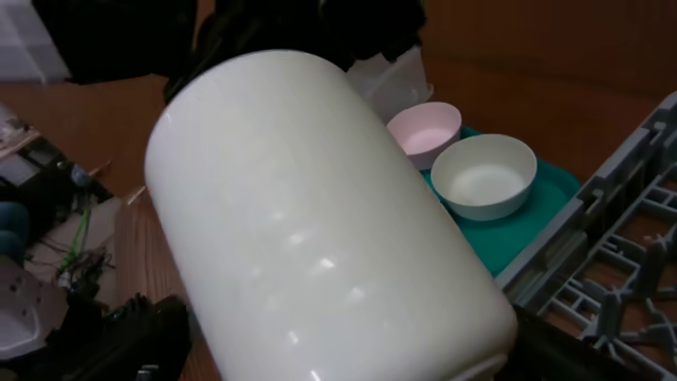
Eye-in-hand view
### What's the range from the camera to the spot at (316,220)? No need to be exact. Tell me briefly.
Looks like 73 mm.

### I'd like to know the distance between the spot at (441,320) and the spot at (316,220). No need to be exact. Tell me briefly.
About 31 mm apart.

### How far is the spot at (559,279) away from the spot at (136,297)? No need to be exact. Tell me briefly.
~620 mm

### I want to know how far the spot at (234,236) is from the spot at (397,46). No need to be exact. Tell me briefly.
149 mm or so.

